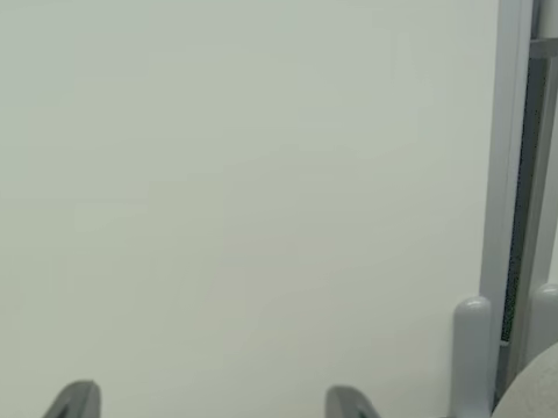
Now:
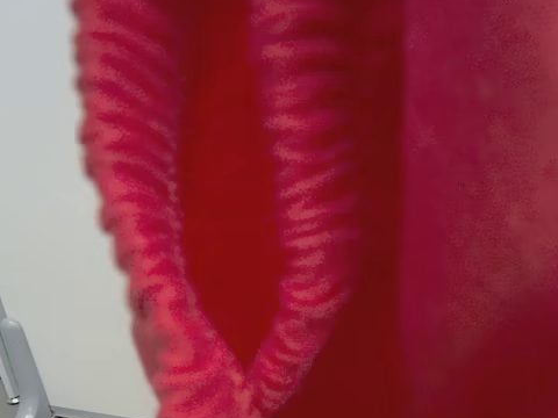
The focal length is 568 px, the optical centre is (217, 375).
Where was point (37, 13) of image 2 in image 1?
out of view
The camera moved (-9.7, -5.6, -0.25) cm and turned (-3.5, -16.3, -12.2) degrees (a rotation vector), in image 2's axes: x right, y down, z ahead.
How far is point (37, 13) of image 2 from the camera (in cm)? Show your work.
Same point in image 1: out of view, so can't triangulate
Depth ≈ 59.8 cm
